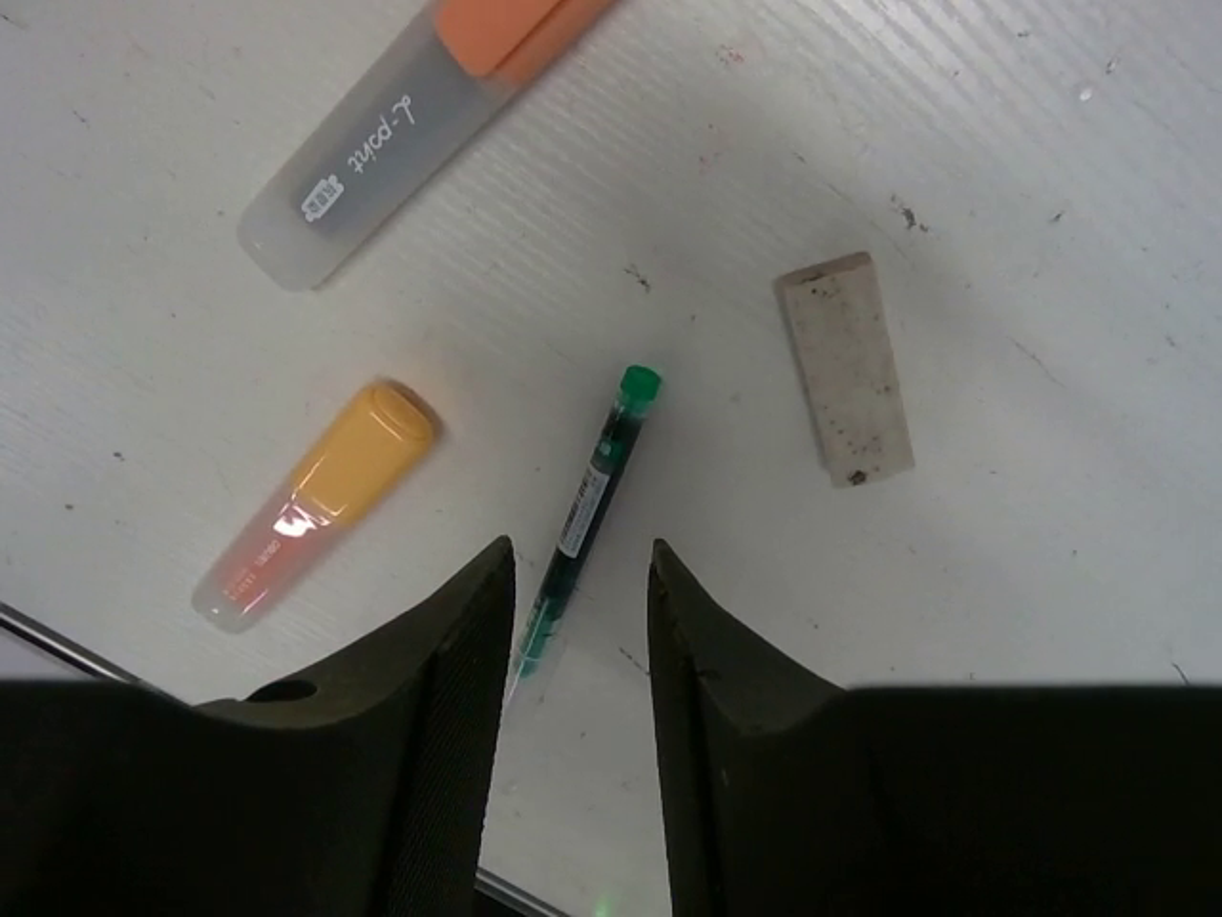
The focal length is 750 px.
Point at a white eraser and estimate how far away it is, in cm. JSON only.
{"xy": [844, 369], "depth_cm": 17.3}
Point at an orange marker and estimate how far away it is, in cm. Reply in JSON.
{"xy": [316, 505], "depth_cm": 21.2}
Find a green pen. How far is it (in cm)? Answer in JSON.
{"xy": [585, 501], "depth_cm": 21.0}
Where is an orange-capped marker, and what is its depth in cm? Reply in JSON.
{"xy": [411, 115], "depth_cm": 15.9}
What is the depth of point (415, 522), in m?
0.231
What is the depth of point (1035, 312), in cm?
17.1
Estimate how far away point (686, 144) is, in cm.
16.5
